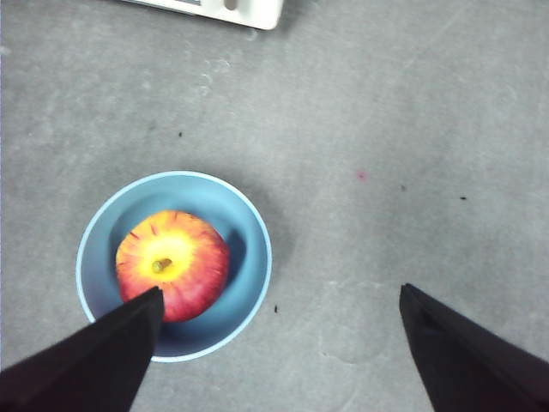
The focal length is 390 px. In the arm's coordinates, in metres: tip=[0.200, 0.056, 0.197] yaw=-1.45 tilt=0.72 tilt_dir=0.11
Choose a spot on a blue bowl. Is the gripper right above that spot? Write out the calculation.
Blue bowl: pixel (201, 195)
Going straight down, the gripper lands at: (275, 325)
Gap right in the picture ~ -0.058 m
Gap up in the picture ~ 0.090 m
Picture right, in the arm's axes = (cos(yaw), sin(yaw)) = (cos(-1.45), sin(-1.45)) = (0.121, -0.993)
Picture up, in the arm's axes = (-sin(yaw), cos(yaw)) = (0.993, 0.121)
Move = gap right * picture right + gap up * picture up = -0.058 * (0.121, -0.993) + 0.090 * (0.993, 0.121) = (0.082, 0.068) m
Target = tip + move = (0.200, 0.056) + (0.082, 0.068) = (0.282, 0.124) m
Length of the move = sqrt(0.082**2 + 0.068**2) = 0.107 m
Lined up (within 0.02 m)? 0.107 >= 0.02, so no
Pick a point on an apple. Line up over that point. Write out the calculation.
Apple: pixel (174, 252)
Going straight down, the gripper lands at: (275, 325)
Gap right in the picture ~ -0.064 m
Gap up in the picture ~ 0.039 m
Picture right, in the arm's axes = (cos(yaw), sin(yaw)) = (cos(-1.45), sin(-1.45)) = (0.121, -0.993)
Picture up, in the arm's axes = (-sin(yaw), cos(yaw)) = (0.993, 0.121)
Move = gap right * picture right + gap up * picture up = -0.064 * (0.121, -0.993) + 0.039 * (0.993, 0.121) = (0.031, 0.068) m
Target = tip + move = (0.200, 0.056) + (0.031, 0.068) = (0.231, 0.124) m
Length of the move = sqrt(0.031**2 + 0.068**2) = 0.075 m
Lined up already (within 0.02 m)? 0.075 >= 0.02, so no
